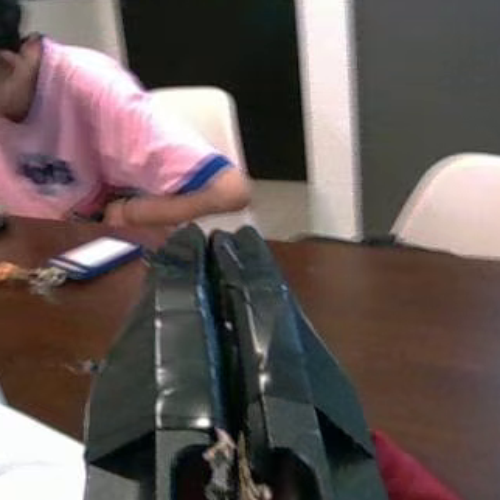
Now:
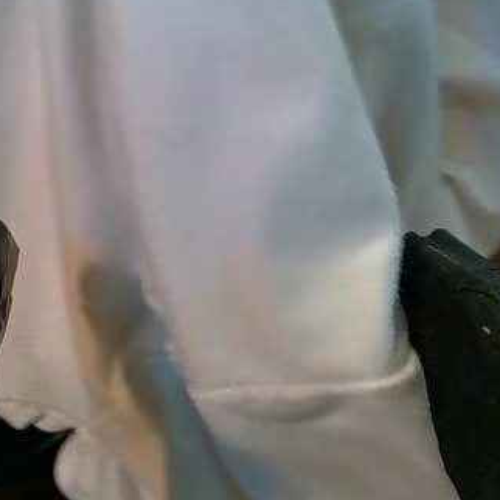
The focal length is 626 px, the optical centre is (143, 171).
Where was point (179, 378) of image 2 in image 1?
out of view
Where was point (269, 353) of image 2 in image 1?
out of view
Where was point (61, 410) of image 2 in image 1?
out of view
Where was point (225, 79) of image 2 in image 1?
out of view
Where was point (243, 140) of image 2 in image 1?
out of view
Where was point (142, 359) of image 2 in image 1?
out of view
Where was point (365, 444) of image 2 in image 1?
out of view
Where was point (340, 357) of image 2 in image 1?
out of view
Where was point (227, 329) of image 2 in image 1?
out of view
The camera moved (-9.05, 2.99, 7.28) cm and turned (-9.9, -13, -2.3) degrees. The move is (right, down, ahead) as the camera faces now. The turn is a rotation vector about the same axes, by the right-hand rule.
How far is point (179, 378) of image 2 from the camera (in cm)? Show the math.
Match in image 1: out of view, so can't triangulate
Depth by eye ≈ 12.2 cm
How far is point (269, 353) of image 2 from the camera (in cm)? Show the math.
Match in image 1: out of view, so can't triangulate
Depth by eye ≈ 9.6 cm
